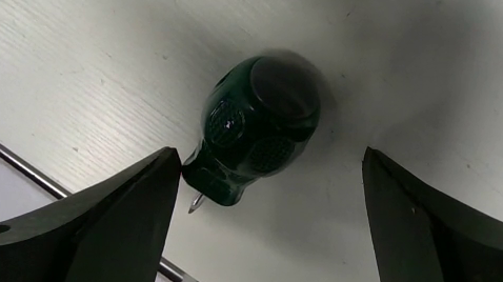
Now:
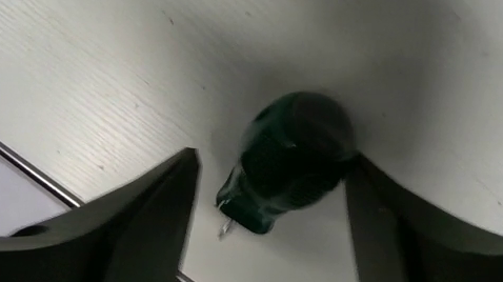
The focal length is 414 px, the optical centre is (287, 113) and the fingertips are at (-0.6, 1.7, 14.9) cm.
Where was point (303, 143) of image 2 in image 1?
[262, 107]
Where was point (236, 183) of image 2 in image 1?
[199, 153]
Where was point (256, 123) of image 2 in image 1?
[216, 89]
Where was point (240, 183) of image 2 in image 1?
[203, 153]
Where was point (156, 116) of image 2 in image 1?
[122, 91]
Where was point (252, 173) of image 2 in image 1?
[213, 141]
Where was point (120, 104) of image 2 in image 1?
[87, 81]
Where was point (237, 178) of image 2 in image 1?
[200, 147]
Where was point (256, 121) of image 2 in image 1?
[216, 87]
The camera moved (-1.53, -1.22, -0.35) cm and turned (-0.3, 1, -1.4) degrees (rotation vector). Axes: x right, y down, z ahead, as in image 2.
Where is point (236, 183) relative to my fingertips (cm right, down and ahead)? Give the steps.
Match in image 1: (199, 153)
Lens distortion: small
Corrected for the turn = (199, 153) rotated by (0.3, -1, 1.4) degrees = (191, 149)
Parallax in x = 191 - 236 = -45 px
Pixels from centre = 191 - 287 = -96 px
Depth = (focal length × move right - pixels from centre × move ahead) / parallax = (414 × (-1.53) - (-96) × (-0.35)) / (-45) = (-633.42 - 33.6) / (-45) = -667.02 / (-45) = 14.8 cm
Right of the camera = (x - centre x) × depth / focal length = (236 - 287) × 14.8 / 414 = -1.8 cm
Down from the camera = (y - centre y) × depth / focal length = (183 - 113) × 14.8 / 414 = 2.5 cm
Offset = (right, down, depth) - fingertips = (-1.8, 2.5, 14.8) - (-0.6, 1.7, 14.9) = (-1.2, 0.8, -0.1) cm
Between the fingers? yes
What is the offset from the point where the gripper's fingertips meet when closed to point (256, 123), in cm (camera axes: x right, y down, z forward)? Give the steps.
Match in image 1: (216, 89)
Lens distortion: small
Corrected for the turn = (216, 89) rotated by (0.3, -1, 1.4) degrees = (209, 85)
Parallax in x = 209 - 256 = -47 px
Pixels from centre = 209 - 287 = -78 px
Depth = (focal length × move right - pixels from centre × move ahead) / parallax = (414 × (-1.53) - (-78) × (-0.35)) / (-47) = (-633.42 - 27.3) / (-47) = -660.72 / (-47) = 14.1 cm
Right of the camera = (x - centre x) × depth / focal length = (256 - 287) × 14.1 / 414 = -1.1 cm
Down from the camera = (y - centre y) × depth / focal length = (123 - 113) × 14.1 / 414 = 0.3 cm
Offset = (right, down, depth) - fingertips = (-1.1, 0.3, 14.1) - (-0.6, 1.7, 14.9) = (-0.5, -1.4, -0.8) cm
Between the fingers? maybe
